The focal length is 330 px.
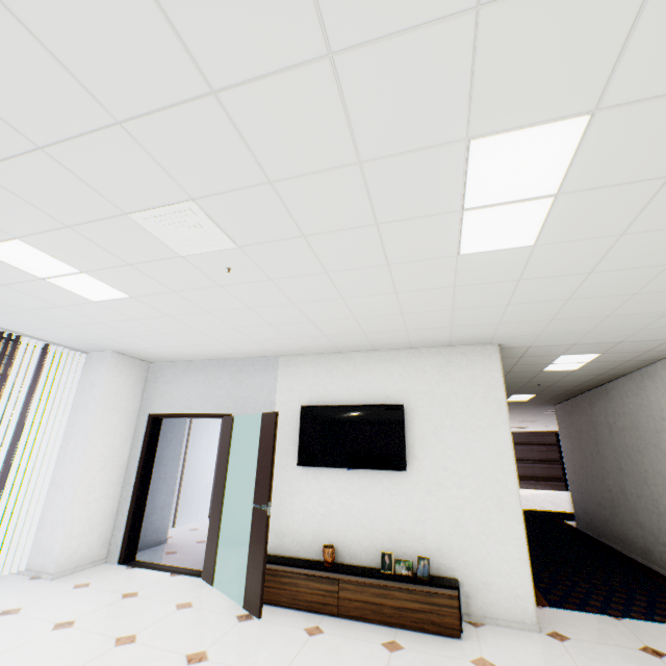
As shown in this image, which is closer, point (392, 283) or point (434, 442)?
point (392, 283)

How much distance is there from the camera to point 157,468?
5871mm

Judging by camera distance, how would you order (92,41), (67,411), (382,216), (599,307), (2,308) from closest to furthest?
1. (92,41)
2. (382,216)
3. (599,307)
4. (2,308)
5. (67,411)

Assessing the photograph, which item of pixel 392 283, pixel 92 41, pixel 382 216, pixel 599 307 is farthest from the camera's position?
pixel 599 307

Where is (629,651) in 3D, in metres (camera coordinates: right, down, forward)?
(2.68, 2.89, 3.01)

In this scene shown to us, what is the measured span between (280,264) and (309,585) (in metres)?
3.44

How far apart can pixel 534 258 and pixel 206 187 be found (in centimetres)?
227

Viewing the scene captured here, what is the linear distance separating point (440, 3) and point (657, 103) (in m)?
1.02

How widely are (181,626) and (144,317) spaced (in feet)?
10.3

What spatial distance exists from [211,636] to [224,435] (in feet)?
7.46

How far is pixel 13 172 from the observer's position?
1.80 m

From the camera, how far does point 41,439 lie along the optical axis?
16.4 ft

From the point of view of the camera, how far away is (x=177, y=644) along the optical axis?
9.55 feet

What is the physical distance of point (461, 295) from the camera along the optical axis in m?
3.02

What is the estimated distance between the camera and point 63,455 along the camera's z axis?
4.79 m

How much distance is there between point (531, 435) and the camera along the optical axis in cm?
6656

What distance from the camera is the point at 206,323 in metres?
3.90

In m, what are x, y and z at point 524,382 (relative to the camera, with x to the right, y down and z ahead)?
(3.75, 0.96, 6.50)

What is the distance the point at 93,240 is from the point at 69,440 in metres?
3.94

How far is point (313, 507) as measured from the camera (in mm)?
4301

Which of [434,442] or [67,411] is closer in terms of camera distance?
[434,442]

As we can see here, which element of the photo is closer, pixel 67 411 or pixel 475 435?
pixel 475 435

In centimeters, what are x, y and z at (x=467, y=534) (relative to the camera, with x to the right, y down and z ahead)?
(151, 226, 373)
